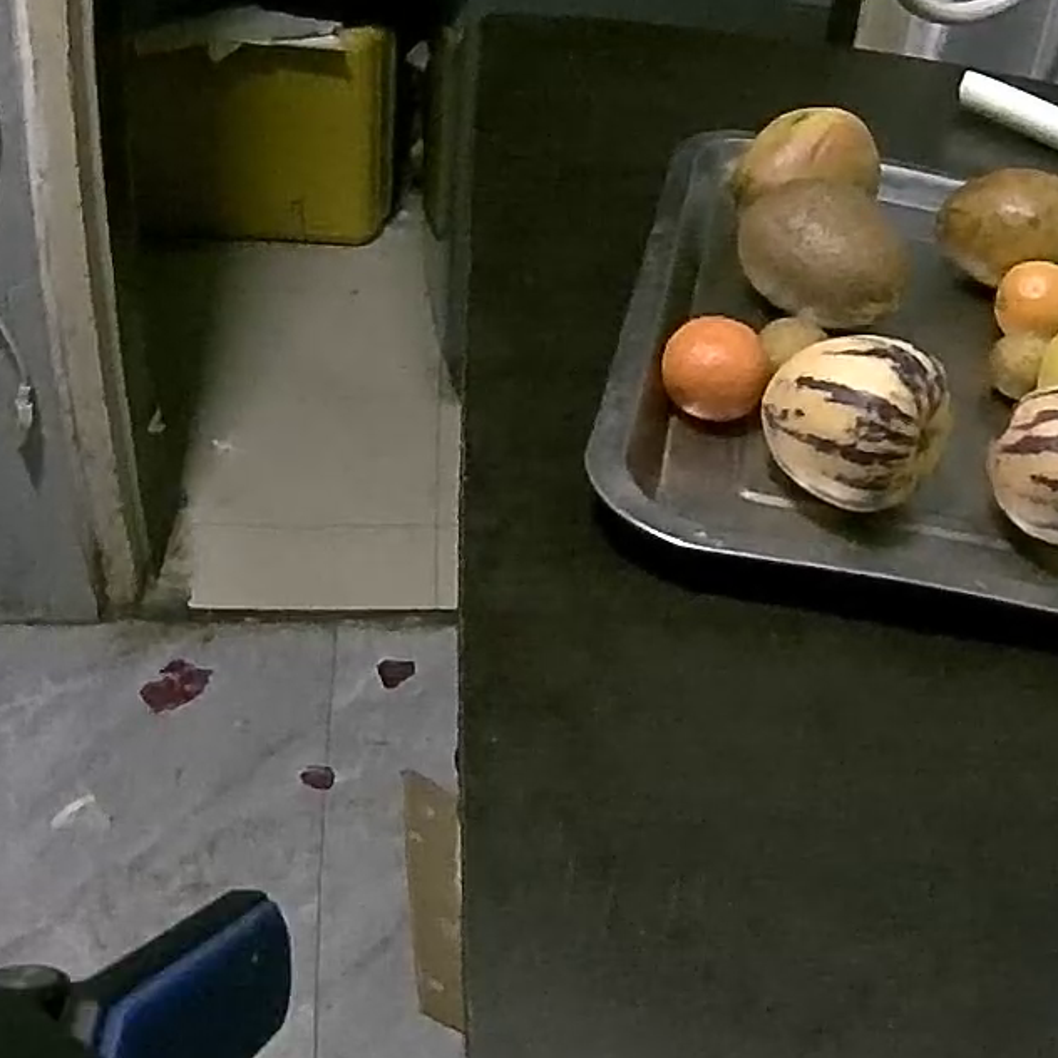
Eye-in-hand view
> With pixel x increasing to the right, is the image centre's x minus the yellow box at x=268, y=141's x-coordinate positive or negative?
positive
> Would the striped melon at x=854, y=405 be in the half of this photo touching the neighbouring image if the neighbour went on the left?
no
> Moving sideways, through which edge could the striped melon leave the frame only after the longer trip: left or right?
left
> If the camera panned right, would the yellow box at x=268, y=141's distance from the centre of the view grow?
yes
